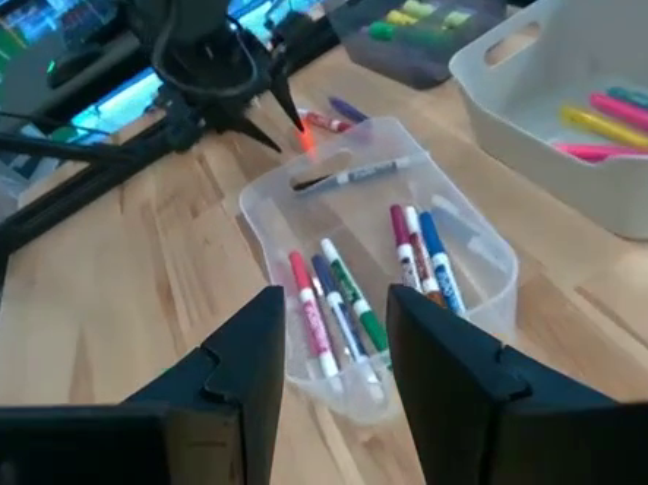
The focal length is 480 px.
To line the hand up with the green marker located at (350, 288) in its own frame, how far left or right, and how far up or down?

It's 3.0 cm to the right and 12.0 cm down in the gripper's frame.

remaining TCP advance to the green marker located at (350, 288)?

Something like 22.6 cm.

